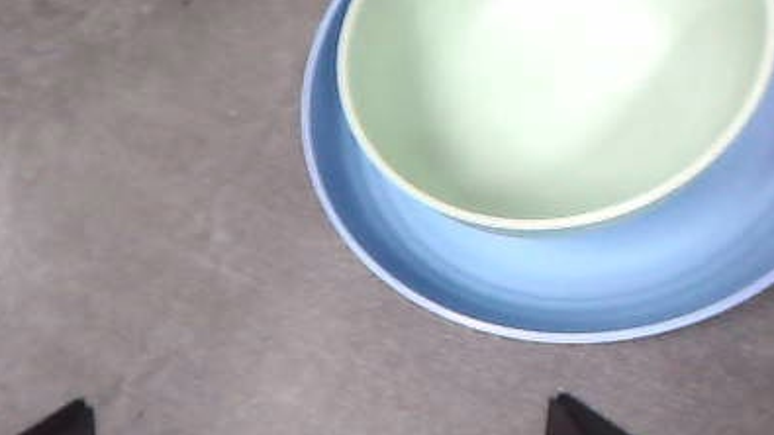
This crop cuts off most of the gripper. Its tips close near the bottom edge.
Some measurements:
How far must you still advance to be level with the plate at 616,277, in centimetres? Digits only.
17.2
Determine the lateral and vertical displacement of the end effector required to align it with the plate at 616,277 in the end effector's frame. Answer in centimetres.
10.2 right, then 5.8 down
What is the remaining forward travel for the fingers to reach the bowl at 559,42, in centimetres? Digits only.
24.1
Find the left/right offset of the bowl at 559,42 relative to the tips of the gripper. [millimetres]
93 right
